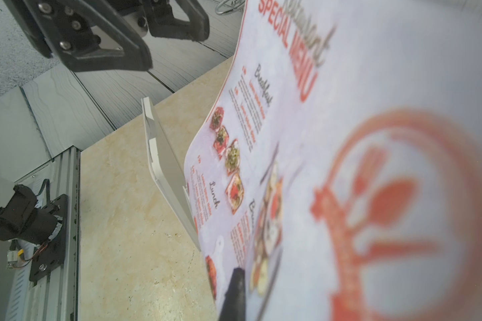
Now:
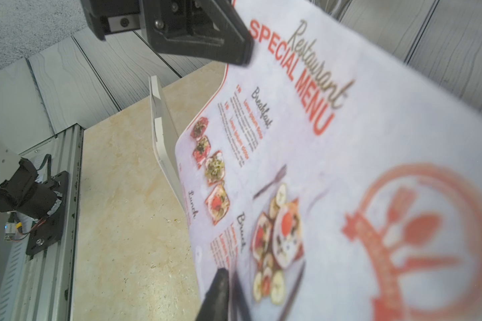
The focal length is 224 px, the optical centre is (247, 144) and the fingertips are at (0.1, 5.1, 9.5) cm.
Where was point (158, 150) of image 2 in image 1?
[154, 169]
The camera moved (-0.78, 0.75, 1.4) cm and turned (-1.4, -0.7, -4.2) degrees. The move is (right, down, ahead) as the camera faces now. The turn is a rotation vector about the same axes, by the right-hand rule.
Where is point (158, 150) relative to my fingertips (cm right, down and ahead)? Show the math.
In image 1: (154, 169)
Lens distortion: small
With the camera's turn undone = (154, 169) rotated by (1.4, 0.7, 4.2) degrees = (156, 157)
Shift in y = 157 - 150 = 7 px, too small to triangulate
Depth by eye ~ 23.9 cm
Right of the camera = (x - centre x) * depth / focal length = (158 - 247) * 23.9 / 224 = -9.5 cm
Down from the camera = (y - centre y) * depth / focal length = (150 - 144) * 23.9 / 224 = 0.6 cm
From the fingertips = (right, down, depth) - fingertips = (-9.5, 0.6, 23.9) - (0.1, 5.1, 9.5) = (-9.6, -4.5, 14.4) cm
Between the fingers? no
